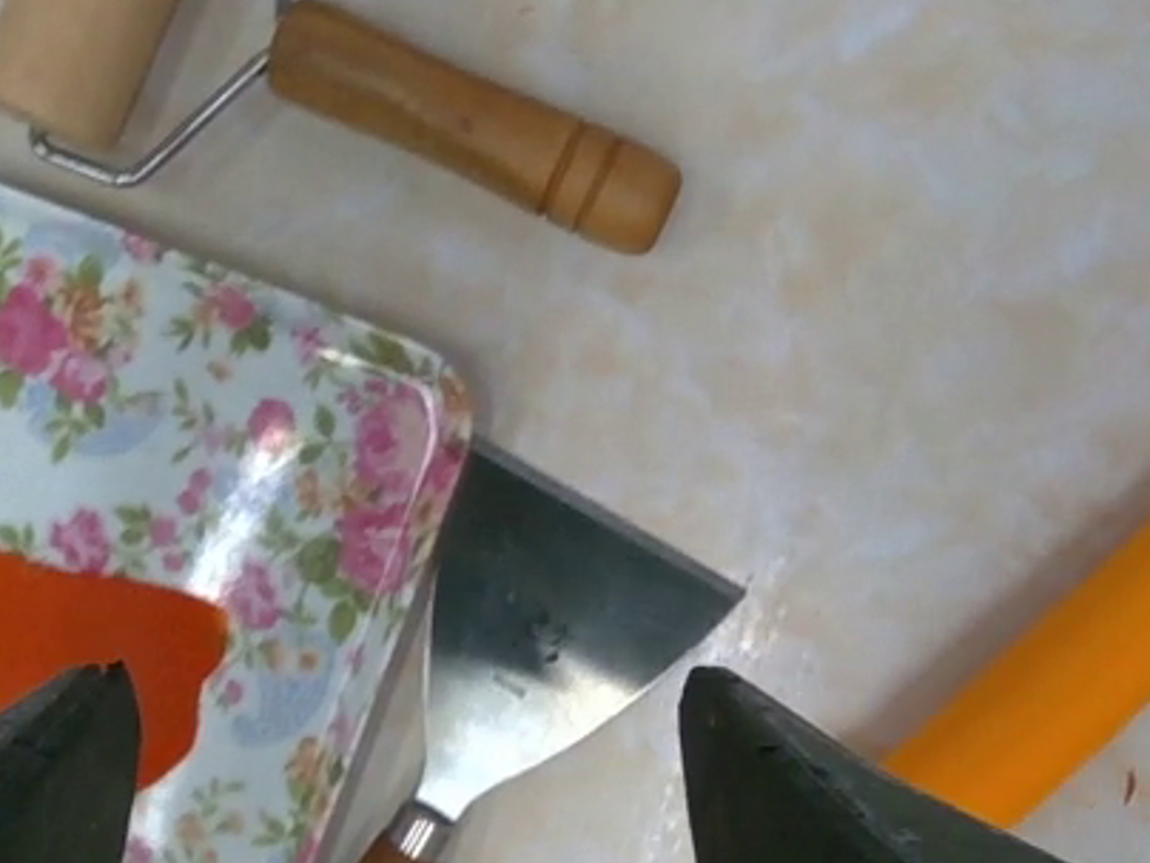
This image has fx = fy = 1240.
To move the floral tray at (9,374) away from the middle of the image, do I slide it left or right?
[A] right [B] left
[B] left
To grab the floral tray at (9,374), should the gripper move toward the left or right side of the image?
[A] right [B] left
[B] left
